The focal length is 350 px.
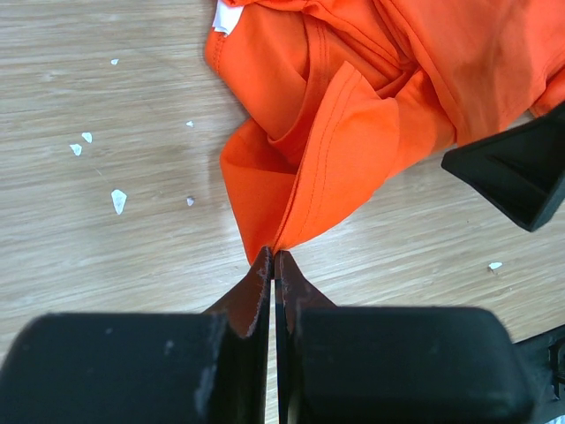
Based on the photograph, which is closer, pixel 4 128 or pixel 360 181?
pixel 360 181

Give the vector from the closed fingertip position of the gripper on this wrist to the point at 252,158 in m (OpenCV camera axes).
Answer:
(-0.018, -0.056, 0.089)

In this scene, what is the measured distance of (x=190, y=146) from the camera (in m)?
0.24

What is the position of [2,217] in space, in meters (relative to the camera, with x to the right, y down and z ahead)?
(-0.175, 0.002, 0.213)

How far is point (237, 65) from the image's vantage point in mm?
234

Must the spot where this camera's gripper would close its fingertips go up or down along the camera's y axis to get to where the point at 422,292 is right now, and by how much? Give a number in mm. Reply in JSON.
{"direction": "down", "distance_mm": 55}

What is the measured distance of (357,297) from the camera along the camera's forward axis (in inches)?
11.74

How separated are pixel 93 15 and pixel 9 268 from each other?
0.17 metres

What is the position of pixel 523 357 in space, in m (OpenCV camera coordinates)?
(0.258, 0.154, 0.368)

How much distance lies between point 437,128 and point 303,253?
138 mm

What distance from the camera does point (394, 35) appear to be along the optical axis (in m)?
0.25

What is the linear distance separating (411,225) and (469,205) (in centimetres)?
6.5

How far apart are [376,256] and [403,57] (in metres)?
0.16

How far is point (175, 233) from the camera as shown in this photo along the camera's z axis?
246mm

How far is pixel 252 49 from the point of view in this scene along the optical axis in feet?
0.77

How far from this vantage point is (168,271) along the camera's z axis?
24.8cm

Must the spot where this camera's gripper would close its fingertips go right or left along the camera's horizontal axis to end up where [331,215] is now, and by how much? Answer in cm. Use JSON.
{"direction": "right", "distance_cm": 2.7}

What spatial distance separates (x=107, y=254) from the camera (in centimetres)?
23.4

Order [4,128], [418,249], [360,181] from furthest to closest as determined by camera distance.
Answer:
[418,249] → [4,128] → [360,181]

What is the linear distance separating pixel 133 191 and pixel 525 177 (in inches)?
9.65

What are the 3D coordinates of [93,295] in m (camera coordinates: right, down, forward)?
(-0.130, 0.056, 0.235)

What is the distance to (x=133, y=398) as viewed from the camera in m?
0.03

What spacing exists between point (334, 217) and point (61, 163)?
0.18 m

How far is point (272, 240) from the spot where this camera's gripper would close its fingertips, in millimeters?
8

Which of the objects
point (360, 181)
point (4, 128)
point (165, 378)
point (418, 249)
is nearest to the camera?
point (165, 378)

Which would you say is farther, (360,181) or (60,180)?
(60,180)

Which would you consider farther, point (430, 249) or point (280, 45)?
point (430, 249)
